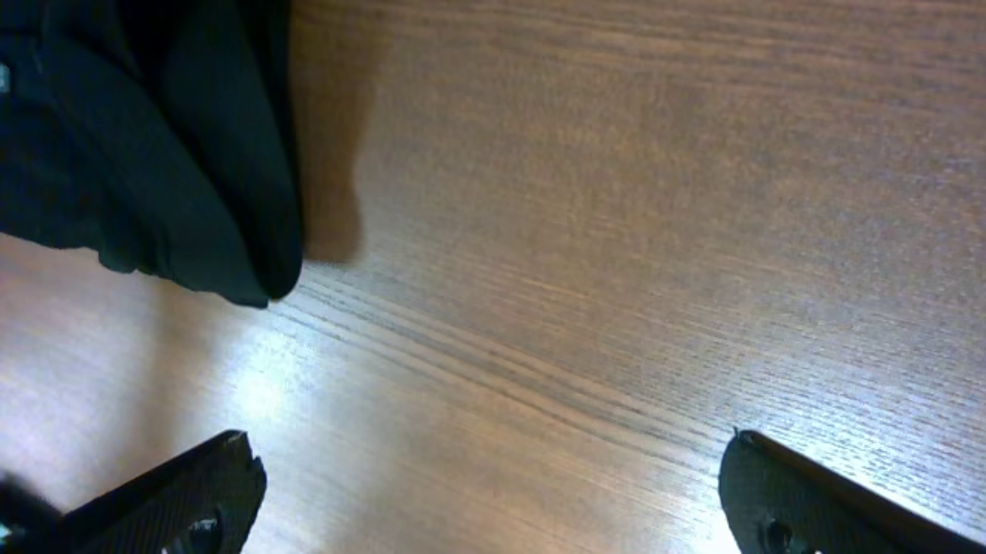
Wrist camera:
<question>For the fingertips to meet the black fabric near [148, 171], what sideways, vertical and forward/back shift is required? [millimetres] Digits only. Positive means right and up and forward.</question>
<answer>[-179, 13, 186]</answer>
